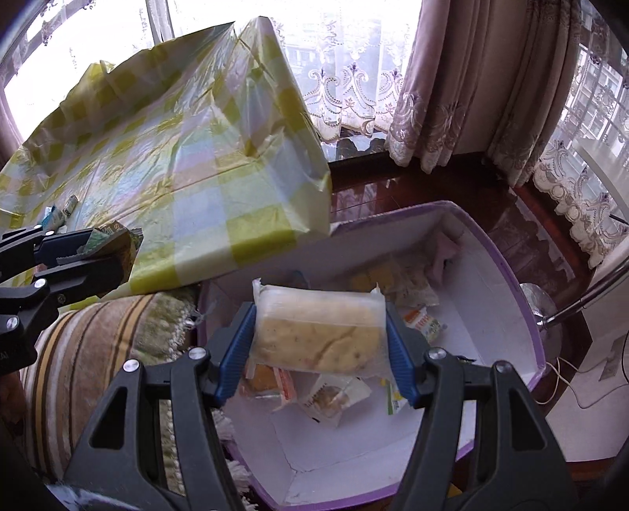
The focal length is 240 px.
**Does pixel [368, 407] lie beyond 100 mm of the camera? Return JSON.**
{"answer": true}

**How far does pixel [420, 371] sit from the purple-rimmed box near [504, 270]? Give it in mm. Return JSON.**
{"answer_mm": 231}

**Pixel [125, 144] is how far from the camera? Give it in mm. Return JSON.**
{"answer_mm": 339}

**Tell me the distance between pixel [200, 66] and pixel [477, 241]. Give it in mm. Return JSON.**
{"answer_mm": 630}

